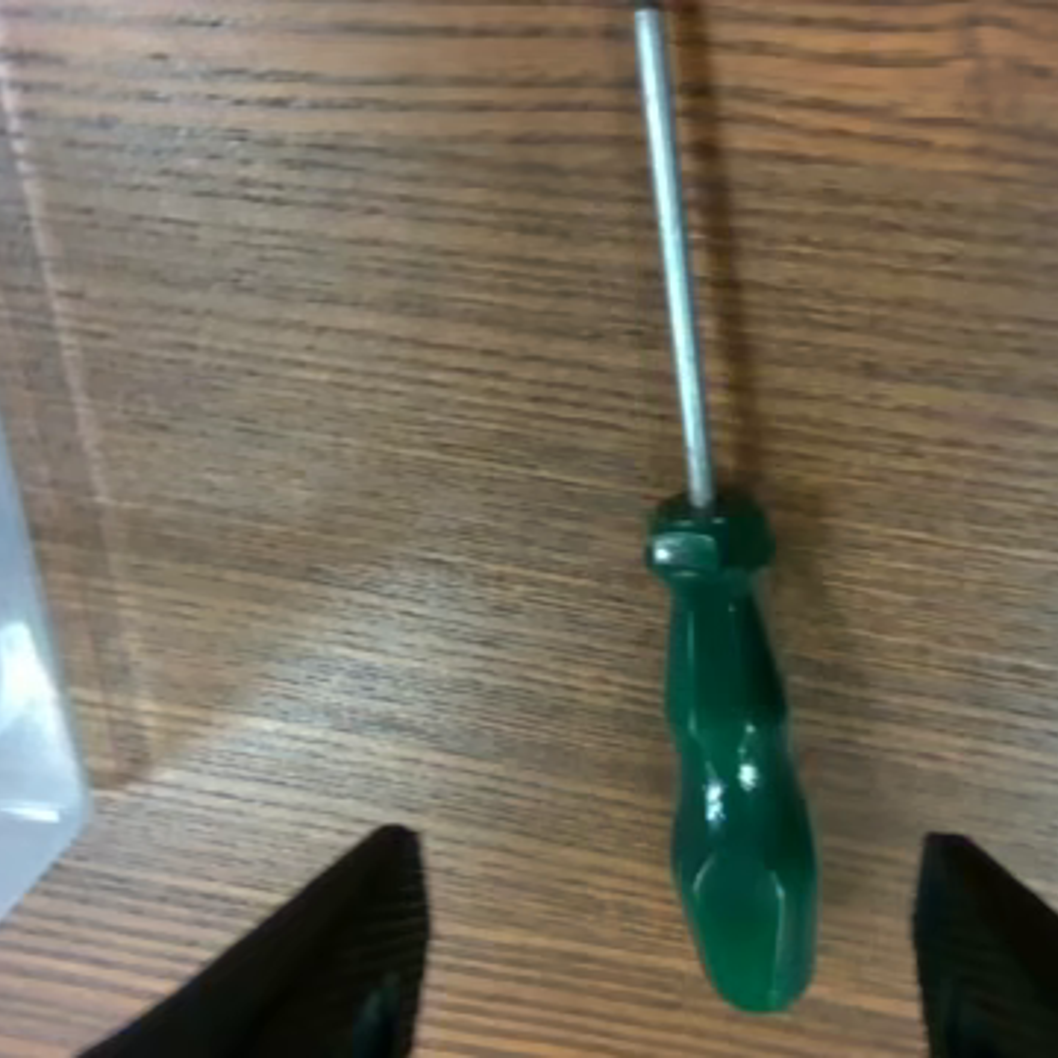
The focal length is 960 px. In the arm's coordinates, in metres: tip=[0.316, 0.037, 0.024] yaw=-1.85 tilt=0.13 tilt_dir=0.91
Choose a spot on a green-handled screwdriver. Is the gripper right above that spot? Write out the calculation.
Green-handled screwdriver: at (745, 856)
Where the gripper would land: (696, 736)
Offset right in the picture ≈ 0.007 m
Offset up in the picture ≈ -0.016 m
Picture right, in the arm's axes = (cos(yaw), sin(yaw)) = (cos(-1.85), sin(-1.85)) = (-0.276, -0.961)
Picture up, in the arm's axes = (-sin(yaw), cos(yaw)) = (0.961, -0.276)
Move = offset right · picture right + offset up · picture up = 0.007 · (-0.276, -0.961) + (-0.016) · (0.961, -0.276) = (-0.017, -0.002) m
Goal = tip + move = (0.316, 0.037) + (-0.017, -0.002) = (0.299, 0.035) m
Length of the move = √((-0.017)² + (-0.002)²) = 0.017 m
Lined up (within 0.02 m)? 0.017 < 0.02, so yes
